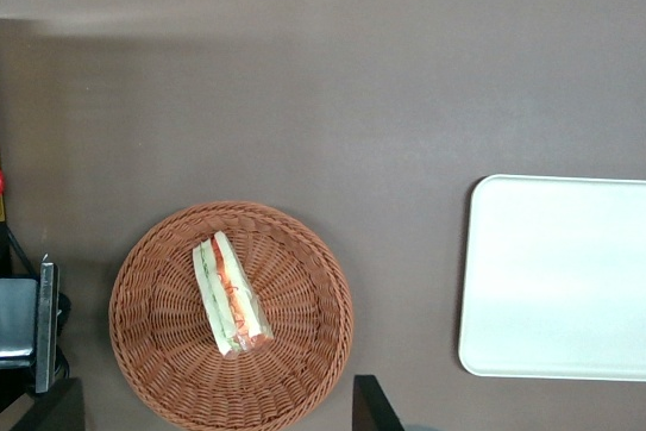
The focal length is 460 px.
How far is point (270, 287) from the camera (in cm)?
59.2
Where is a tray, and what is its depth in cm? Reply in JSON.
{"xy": [563, 282], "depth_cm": 60.6}
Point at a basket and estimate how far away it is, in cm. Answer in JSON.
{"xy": [301, 378], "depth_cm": 59.2}
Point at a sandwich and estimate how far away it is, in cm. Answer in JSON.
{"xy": [229, 294], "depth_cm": 51.2}
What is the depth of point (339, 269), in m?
0.548
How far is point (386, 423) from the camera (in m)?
0.117
